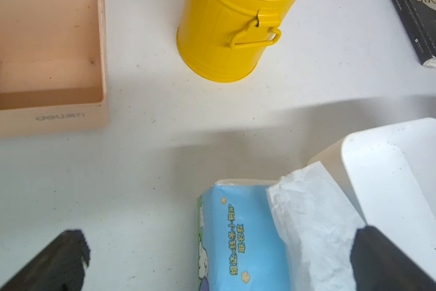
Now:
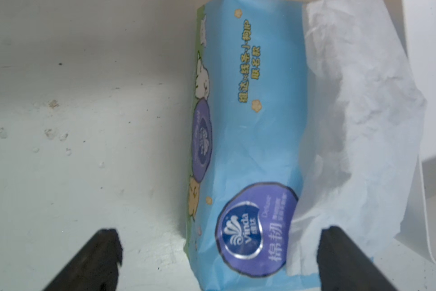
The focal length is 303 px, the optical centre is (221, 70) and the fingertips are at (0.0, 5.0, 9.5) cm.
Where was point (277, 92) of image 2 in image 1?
[261, 262]
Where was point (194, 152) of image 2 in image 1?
out of view
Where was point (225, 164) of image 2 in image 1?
out of view
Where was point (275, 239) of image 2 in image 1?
out of view
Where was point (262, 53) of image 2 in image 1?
[245, 230]
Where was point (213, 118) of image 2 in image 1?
out of view
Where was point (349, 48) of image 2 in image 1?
[303, 218]
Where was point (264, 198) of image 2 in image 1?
out of view
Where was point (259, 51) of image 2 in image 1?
[242, 228]
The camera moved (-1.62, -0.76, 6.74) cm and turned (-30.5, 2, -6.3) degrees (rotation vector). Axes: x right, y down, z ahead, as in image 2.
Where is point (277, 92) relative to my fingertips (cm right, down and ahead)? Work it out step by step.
Same point in image 1: (261, 262)
Lens distortion: small
With the camera's turn undone = (261, 262) rotated by (30.5, -2, 6.3) degrees = (235, 82)
Shift in x = 235 - 277 = -42 px
Pixels from centre = 235 - 221 = 14 px
Depth = (focal length * move right - pixels from centre * move ahead) / shift = (303 * (-1.62) - 14 * 6.74) / (-42) = (-490.86 - 94.36) / (-42) = -585.22 / (-42) = 13.9 cm
Right of the camera = (x - centre x) * depth / focal length = (277 - 221) * 13.9 / 303 = 2.6 cm
Down from the camera = (y - centre y) * depth / focal length = (92 - 70) * 13.9 / 303 = 1.0 cm
Offset = (right, down, depth) - fingertips = (2.6, 1.0, 13.9) - (0.0, 5.0, 9.5) = (2.6, -4.0, 4.4) cm
Between the fingers? no
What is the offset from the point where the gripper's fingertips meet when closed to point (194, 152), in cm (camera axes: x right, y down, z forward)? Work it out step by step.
Same point in image 1: out of view, so can't triangulate
Depth ~ 16.9 cm
Right of the camera ~ -1.5 cm
Down from the camera ~ 4.3 cm
Offset = (right, down, depth) - fingertips = (-1.5, 4.3, 16.9) - (0.0, 5.0, 9.5) = (-1.5, -0.7, 7.4) cm
Between the fingers? no
